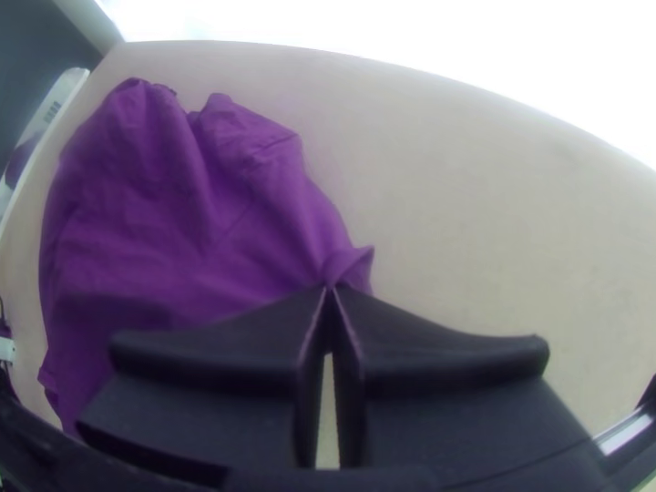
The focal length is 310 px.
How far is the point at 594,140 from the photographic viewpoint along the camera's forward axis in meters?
0.21

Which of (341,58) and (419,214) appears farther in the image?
(341,58)

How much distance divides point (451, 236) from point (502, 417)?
206 millimetres

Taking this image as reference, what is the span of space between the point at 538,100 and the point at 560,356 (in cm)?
26.9

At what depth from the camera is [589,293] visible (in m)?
0.18

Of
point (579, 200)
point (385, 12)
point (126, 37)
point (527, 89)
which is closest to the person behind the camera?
point (579, 200)

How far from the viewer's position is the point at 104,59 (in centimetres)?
50.5

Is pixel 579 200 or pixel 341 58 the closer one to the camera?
pixel 579 200

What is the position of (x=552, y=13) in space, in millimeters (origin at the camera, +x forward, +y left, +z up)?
(203, -252, 247)

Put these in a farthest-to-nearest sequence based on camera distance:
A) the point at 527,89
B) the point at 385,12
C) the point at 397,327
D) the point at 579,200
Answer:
1. the point at 385,12
2. the point at 527,89
3. the point at 579,200
4. the point at 397,327

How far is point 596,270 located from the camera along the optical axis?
0.18 m

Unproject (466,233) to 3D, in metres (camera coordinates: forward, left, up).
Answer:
(0.222, -0.106, 0.007)

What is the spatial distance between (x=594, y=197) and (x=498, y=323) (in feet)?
0.47

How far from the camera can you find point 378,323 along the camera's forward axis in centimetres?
6.3

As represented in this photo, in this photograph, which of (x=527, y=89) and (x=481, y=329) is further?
(x=527, y=89)

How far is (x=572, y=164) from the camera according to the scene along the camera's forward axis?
8.24 inches

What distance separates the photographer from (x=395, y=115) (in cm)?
26.5

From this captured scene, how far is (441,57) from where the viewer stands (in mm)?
311

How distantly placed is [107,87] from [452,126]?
0.61 m

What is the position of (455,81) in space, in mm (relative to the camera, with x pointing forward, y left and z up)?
(261, -127, 160)

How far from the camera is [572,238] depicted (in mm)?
197

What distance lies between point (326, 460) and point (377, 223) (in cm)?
18.9
